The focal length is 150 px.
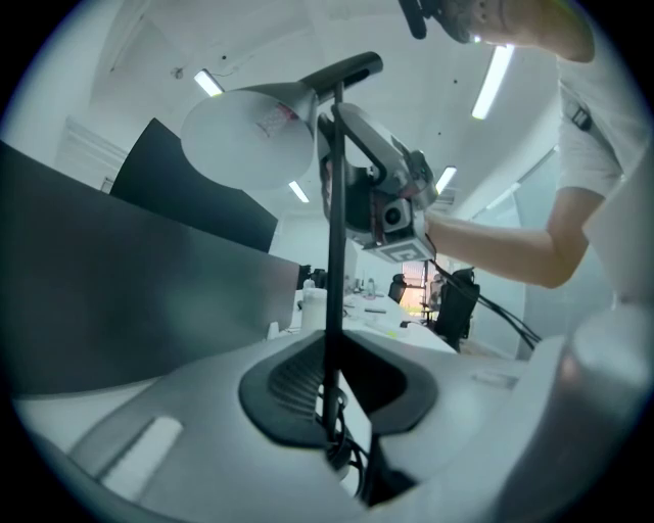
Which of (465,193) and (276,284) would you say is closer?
(276,284)

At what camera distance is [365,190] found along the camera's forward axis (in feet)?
0.54

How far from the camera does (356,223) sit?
0.541 feet

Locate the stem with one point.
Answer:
[334, 255]

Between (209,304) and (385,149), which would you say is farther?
(209,304)

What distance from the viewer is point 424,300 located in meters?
3.58

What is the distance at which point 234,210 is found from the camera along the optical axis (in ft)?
1.56

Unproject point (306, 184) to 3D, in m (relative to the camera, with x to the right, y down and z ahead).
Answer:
(-0.646, -2.085, 4.115)

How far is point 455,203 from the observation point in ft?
10.51

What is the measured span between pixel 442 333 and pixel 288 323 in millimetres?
1493

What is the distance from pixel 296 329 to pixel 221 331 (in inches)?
13.66

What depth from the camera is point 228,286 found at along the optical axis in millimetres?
282

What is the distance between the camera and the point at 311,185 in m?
4.18

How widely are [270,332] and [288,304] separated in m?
0.13

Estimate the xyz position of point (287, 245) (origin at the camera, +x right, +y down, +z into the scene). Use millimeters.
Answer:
(-1289, -372, 4725)

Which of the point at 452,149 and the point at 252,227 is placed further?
the point at 452,149

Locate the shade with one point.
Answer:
(251,138)

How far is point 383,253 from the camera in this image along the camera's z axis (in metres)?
0.18

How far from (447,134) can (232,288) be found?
3.90 metres
